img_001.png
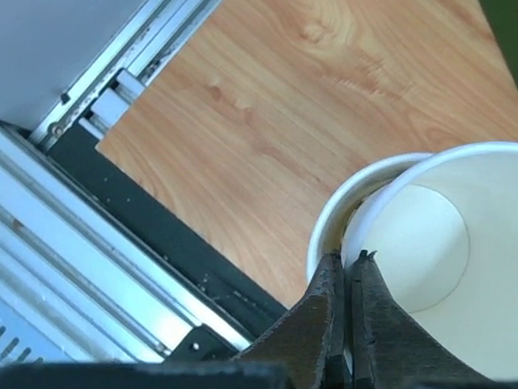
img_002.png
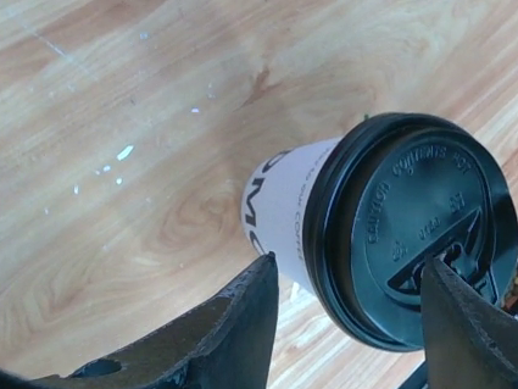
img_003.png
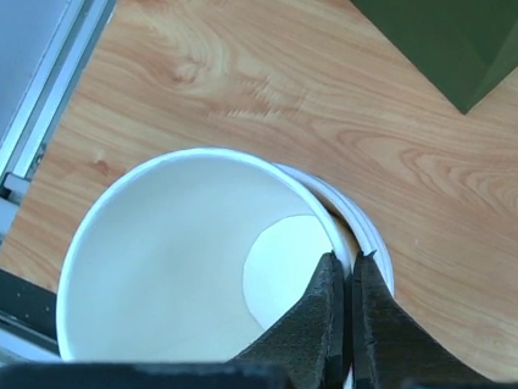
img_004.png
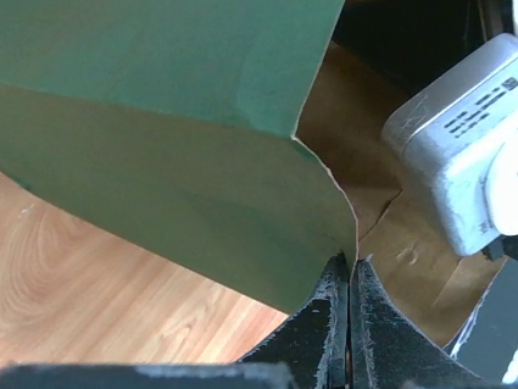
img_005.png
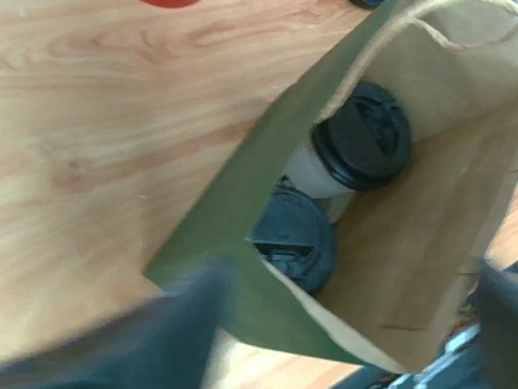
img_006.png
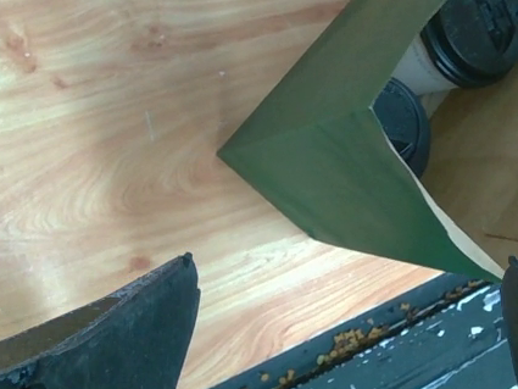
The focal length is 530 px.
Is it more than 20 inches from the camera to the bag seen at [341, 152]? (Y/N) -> N
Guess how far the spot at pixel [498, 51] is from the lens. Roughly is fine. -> 13 inches
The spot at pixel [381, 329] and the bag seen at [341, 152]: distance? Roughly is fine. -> 12 inches
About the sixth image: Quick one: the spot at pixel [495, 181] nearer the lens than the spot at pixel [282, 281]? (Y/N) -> Y
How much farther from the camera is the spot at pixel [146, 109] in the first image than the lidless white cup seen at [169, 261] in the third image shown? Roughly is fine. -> 9 inches
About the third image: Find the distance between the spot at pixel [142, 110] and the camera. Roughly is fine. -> 15 inches
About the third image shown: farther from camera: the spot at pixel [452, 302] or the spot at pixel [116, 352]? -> The spot at pixel [452, 302]
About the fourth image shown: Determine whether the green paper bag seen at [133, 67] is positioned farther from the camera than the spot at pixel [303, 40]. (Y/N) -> Y
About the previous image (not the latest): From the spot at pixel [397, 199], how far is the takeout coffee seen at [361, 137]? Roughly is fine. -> 2 inches
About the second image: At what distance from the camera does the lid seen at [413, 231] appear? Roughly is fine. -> 7 inches
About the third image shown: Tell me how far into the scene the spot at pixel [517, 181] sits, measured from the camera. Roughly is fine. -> 12 inches
